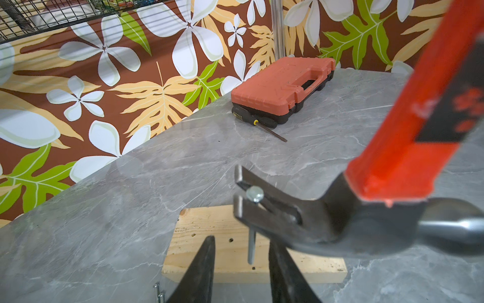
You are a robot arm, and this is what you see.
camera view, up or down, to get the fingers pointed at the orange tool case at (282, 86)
up
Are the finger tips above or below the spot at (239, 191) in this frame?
below
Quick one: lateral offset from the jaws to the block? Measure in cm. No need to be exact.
4 cm to the left
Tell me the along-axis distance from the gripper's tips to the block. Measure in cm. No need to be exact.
about 10 cm
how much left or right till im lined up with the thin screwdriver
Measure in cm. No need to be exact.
6 cm to the right
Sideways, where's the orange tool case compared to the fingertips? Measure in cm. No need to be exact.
11 cm to the right
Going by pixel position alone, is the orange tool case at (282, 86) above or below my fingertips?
above
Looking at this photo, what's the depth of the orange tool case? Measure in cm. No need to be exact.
about 43 cm
